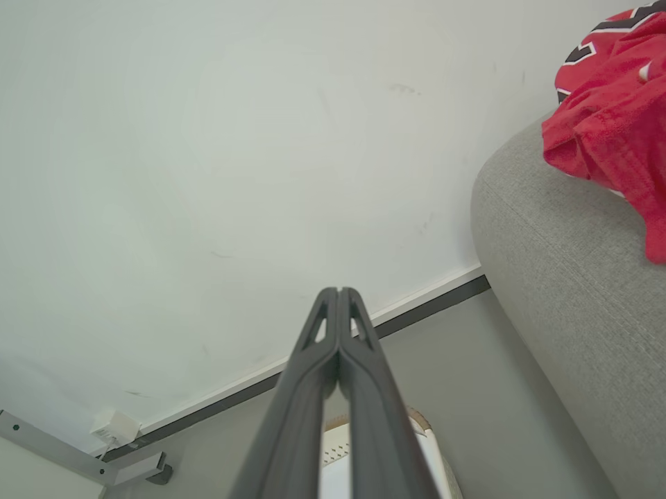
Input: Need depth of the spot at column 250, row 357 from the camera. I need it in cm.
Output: About 79.9 cm.
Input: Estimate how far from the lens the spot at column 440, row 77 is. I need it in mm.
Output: About 508 mm.
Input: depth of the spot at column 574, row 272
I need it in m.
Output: About 0.248 m.
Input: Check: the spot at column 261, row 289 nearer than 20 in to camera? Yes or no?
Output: No.
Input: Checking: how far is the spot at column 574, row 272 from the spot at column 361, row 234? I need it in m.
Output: About 0.414 m.
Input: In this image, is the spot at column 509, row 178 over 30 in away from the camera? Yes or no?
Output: No.
